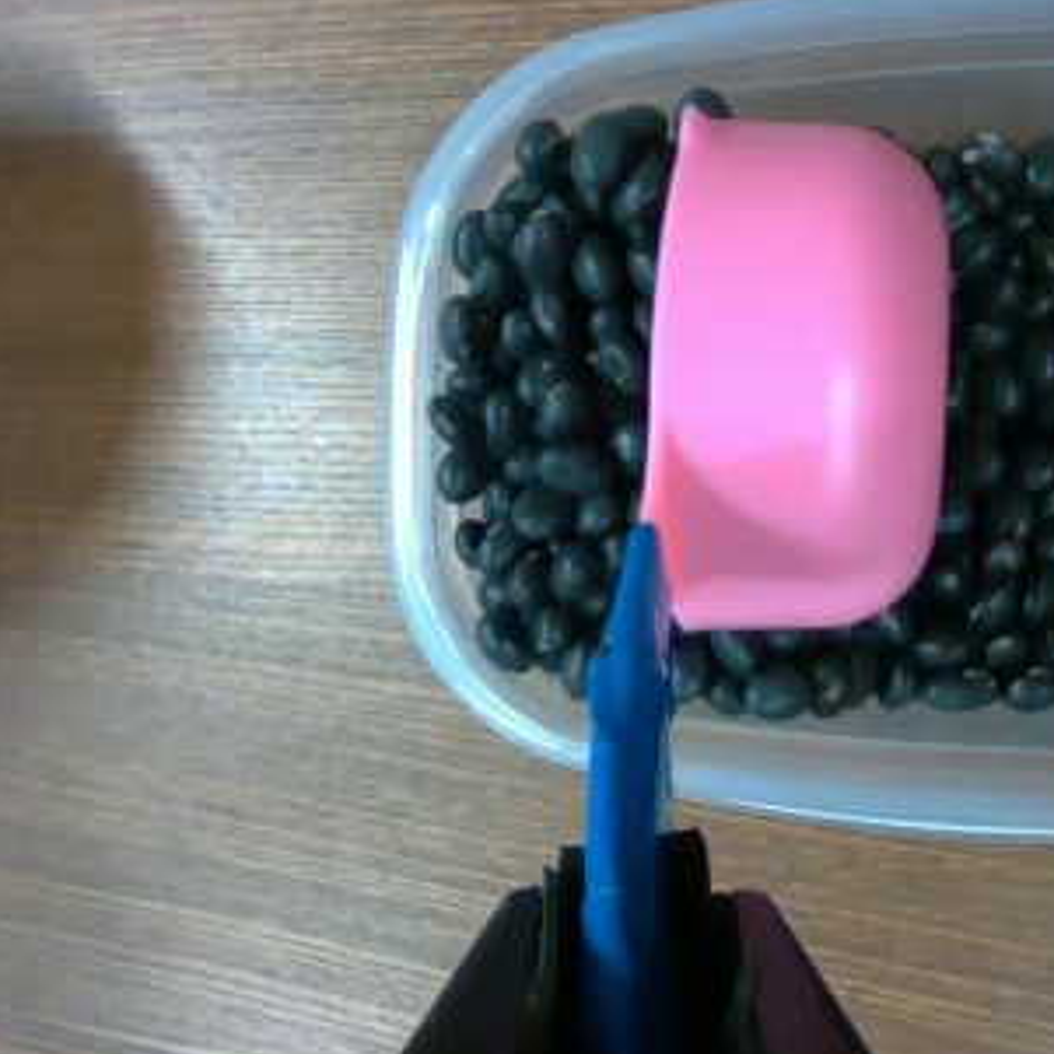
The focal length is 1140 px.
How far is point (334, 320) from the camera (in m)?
0.266
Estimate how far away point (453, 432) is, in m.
0.179
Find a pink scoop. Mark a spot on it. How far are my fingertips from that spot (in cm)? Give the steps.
Where the fingertips would meet: pixel (640, 947), depth: about 9.5 cm
Pink scoop: pixel (789, 498), depth: about 13.8 cm
Forward = object depth - fingertip depth = 13.8 - 9.5 = 4.3 cm
Right of the fingertips: about 1.8 cm
Down from the fingertips: about -3.9 cm
Distance = sqrt(forward^2 + right^2 + down^2) = sqrt(4.3^2 + 1.8^2 + (-3.9)^2) = 6.1 cm
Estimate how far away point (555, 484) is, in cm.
17.7
